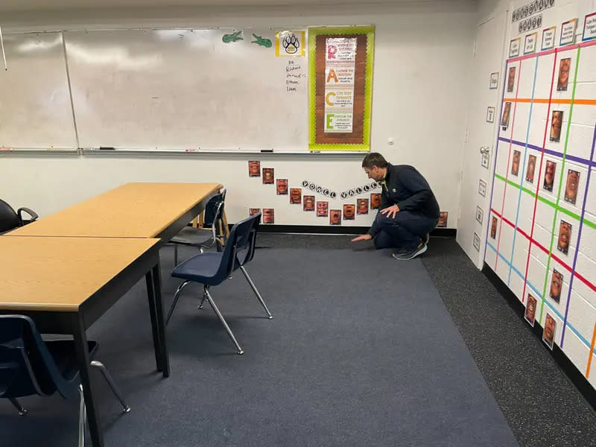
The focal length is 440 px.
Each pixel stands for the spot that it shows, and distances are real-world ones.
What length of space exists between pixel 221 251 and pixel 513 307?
2123 mm

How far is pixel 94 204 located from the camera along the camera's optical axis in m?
3.10

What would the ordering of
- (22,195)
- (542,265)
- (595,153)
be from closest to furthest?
(595,153) < (542,265) < (22,195)

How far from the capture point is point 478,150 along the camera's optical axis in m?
3.82

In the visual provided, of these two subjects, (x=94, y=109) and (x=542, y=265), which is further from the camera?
(x=94, y=109)

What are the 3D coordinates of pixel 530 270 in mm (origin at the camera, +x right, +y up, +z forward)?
(1439, -288, 2732)

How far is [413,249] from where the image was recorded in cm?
401

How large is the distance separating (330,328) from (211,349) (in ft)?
2.45

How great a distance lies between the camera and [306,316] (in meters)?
2.94

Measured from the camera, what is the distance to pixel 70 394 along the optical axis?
159cm

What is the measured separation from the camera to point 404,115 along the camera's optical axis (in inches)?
168

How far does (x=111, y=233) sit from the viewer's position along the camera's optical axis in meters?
2.42

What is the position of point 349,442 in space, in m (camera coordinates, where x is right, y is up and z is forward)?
(0.22, -0.93, 1.87)

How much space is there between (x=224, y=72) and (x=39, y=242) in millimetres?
2669

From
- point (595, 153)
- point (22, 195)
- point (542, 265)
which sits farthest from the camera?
point (22, 195)

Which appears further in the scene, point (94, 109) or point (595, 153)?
point (94, 109)

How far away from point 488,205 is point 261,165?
2190mm

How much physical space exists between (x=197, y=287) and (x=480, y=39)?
322 cm

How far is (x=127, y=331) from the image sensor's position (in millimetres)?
2787

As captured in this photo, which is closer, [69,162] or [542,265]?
[542,265]

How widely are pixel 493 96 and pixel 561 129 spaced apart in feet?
3.88

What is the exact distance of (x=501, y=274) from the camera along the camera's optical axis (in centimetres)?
324

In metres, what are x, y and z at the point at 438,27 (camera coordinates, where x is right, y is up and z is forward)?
(1.29, 1.80, 4.05)
